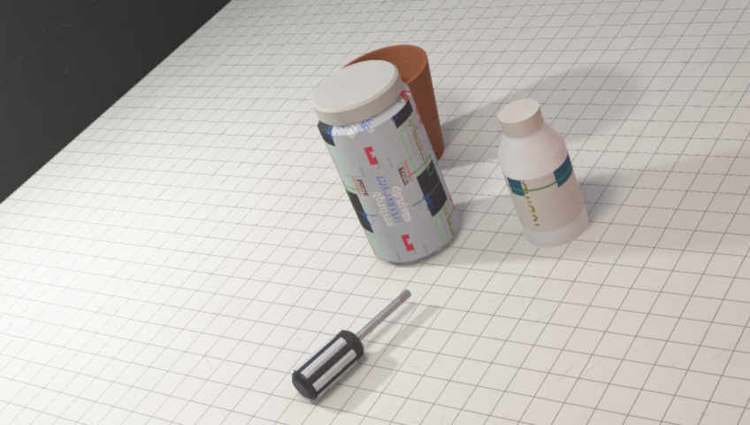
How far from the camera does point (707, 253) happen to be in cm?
79.6

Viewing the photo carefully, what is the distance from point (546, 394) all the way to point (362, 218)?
0.728ft

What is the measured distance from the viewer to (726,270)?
77.7 cm

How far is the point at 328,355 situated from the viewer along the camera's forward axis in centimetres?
81.2

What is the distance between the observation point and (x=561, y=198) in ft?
2.753

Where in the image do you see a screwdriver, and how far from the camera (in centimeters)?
[337,355], 81.4 centimeters

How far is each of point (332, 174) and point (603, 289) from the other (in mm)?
330

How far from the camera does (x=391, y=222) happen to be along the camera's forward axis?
2.885ft

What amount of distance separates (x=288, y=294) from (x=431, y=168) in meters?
0.157

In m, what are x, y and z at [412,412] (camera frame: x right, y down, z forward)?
(0.025, 0.131, 0.772)

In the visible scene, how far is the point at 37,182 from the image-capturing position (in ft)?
4.141

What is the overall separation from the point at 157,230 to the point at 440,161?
27.6 cm

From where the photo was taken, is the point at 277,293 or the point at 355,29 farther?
the point at 355,29

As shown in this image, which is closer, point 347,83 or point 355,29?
point 347,83

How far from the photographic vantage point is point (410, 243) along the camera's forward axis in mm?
890

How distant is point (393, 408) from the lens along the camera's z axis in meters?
0.782

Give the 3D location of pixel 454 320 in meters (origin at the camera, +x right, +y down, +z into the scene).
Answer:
(0.056, 0.076, 0.834)

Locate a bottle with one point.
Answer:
[539, 176]

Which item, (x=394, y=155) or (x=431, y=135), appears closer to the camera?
(x=394, y=155)
